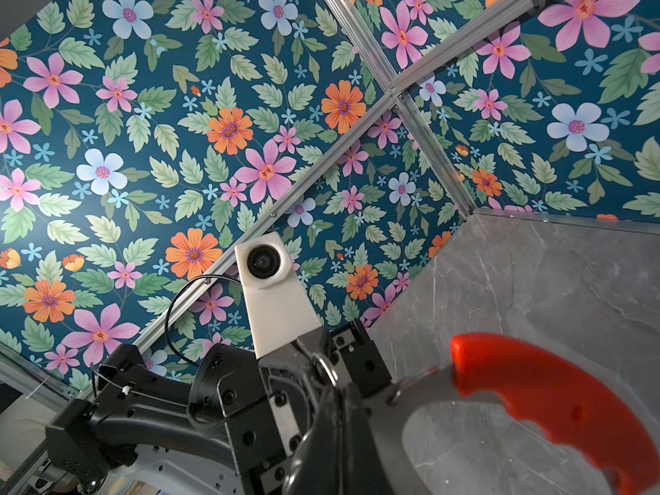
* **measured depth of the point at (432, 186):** 0.818 metres
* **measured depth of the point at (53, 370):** 0.649 metres
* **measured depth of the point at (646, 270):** 0.396 metres
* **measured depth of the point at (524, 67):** 0.441 metres
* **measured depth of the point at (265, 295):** 0.194 metres
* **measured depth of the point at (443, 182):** 0.814 metres
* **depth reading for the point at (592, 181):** 0.484 metres
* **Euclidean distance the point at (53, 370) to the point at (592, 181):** 1.164 metres
